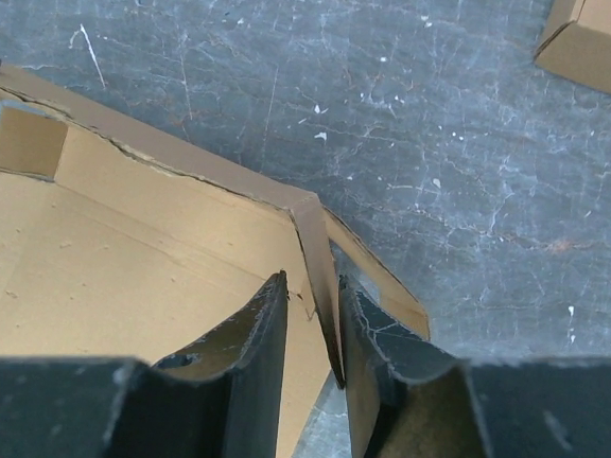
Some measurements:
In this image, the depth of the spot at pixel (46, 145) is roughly 14.4 inches.
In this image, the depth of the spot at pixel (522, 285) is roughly 14.0 inches.
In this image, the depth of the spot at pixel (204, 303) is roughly 14.5 inches.
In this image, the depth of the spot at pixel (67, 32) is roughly 15.8 inches.
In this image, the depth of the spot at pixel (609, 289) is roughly 13.7 inches.
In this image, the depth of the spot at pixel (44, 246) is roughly 15.0 inches.
